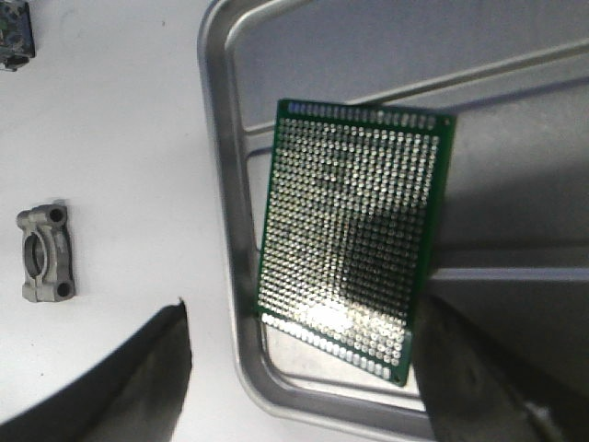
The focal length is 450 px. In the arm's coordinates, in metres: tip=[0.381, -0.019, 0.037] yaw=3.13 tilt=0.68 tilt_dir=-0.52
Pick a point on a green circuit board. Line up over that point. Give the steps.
Green circuit board: pixel (359, 172)
Spot straight below the gripper: (357, 309)
Gap right in the image: about 0.003 m
Gap up in the image: about 0.042 m
Image right, in the arm's axes = (cos(yaw), sin(yaw)) = (cos(3.13), sin(3.13)) = (-1.000, 0.012)
Image up, in the arm's axes = (-sin(yaw), cos(yaw)) = (-0.012, -1.000)
Move = gap right * image right + gap up * image up = 0.003 * (-1.000, 0.012) + 0.042 * (-0.012, -1.000) = (-0.004, -0.042) m
New position = tip + move = (0.381, -0.019) + (-0.004, -0.042) = (0.377, -0.061) m
Length of the move = sqrt((-0.004)^2 + (-0.042)^2) = 0.042 m
Already lined up (within 0.02 m)? 0.042 >= 0.02, so no
